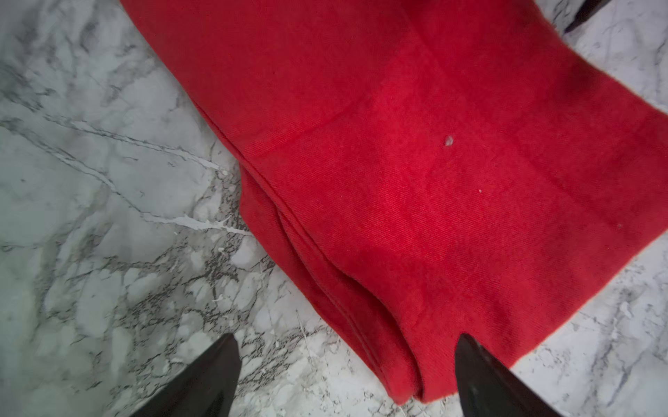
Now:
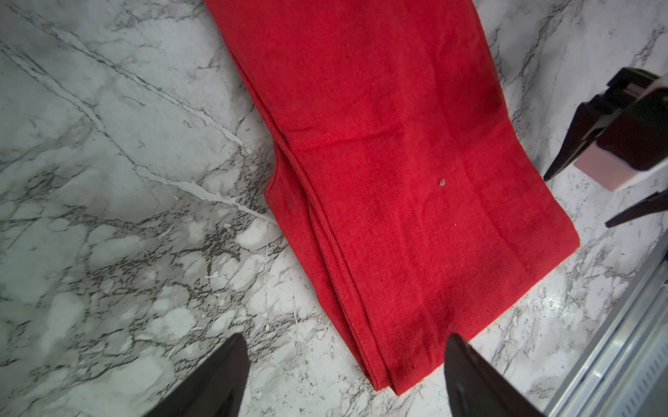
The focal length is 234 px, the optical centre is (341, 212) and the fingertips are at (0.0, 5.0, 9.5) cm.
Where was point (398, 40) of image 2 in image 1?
out of view
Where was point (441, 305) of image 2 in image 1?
[487, 301]
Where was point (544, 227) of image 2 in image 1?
[642, 158]
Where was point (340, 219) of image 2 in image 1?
[315, 218]
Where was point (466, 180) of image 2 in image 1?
[486, 126]
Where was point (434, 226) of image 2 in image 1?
[449, 199]
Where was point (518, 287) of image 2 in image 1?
[606, 260]
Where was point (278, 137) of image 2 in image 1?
[232, 150]
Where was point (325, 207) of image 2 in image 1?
[292, 209]
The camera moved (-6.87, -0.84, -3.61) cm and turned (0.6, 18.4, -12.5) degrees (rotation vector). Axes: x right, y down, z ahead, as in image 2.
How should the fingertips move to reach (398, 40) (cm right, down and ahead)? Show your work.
Same point in image 1: out of view, so can't triangulate
Depth by eye ≈ 21.1 cm
Right of the camera ≈ 5.2 cm
Down from the camera ≈ -14.6 cm
From the fingertips = (right, down, depth) − fingertips = (5.2, -14.6, 21.1) − (0.0, 5.0, 9.5) = (5.2, -19.6, 11.6) cm
Would closing now pinch that exact spot? no
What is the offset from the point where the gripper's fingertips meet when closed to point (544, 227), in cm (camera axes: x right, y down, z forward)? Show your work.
Same point in image 1: (642, 158)
Lens distortion: small
Corrected for the turn = (642, 158) rotated by (-0.6, -18.4, 12.5) degrees = (500, 216)
Shift in x = 500 − 544 = -44 px
Pixels from centre = 500 − 341 = 159 px
Depth = (focal length × move right − pixels from centre × move ahead) ÷ shift = (234 × (-6.87) − 159 × (-3.61)) ÷ (-44) = (-1607.58 − (-573.99)) ÷ (-44) = -1033.59 ÷ (-44) = 23.5 cm
Right of the camera ≈ 20.5 cm
Down from the camera ≈ 1.4 cm
From the fingertips = (right, down, depth) − fingertips = (20.5, 1.4, 23.5) − (0.0, 5.0, 9.5) = (20.5, -3.6, 14.0) cm
Would closing now pinch that exact spot? no
